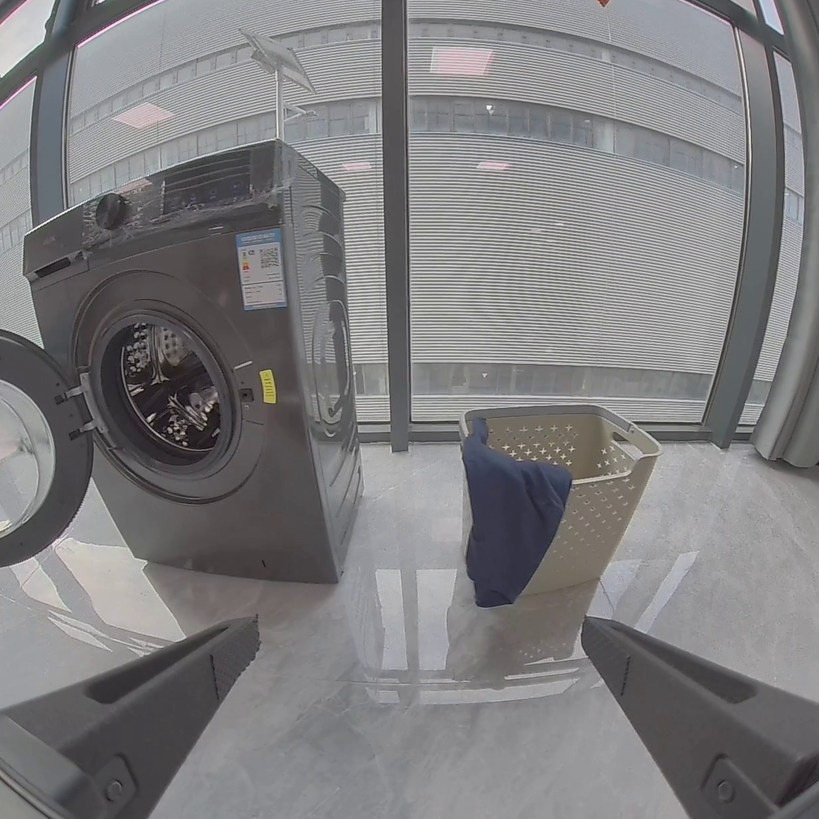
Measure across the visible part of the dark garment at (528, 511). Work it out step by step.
Real span ≈ 14.4 cm
Opposite edges: (472, 513), (563, 510)
Apparent span = sqrt((563 - 472)^2 + (513 - 510)^2) = 91 px
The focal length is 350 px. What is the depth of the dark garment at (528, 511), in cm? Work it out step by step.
Depth = focal length * real span / apparent span = 350 * 14.4 / 91 = 55.4 cm
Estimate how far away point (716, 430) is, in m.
1.343
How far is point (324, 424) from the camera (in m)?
0.644
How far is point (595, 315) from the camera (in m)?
1.206
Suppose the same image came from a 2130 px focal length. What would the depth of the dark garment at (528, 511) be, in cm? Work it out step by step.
Depth = focal length * real span / apparent span = 2130 * 14.4 / 91 = 337.1 cm
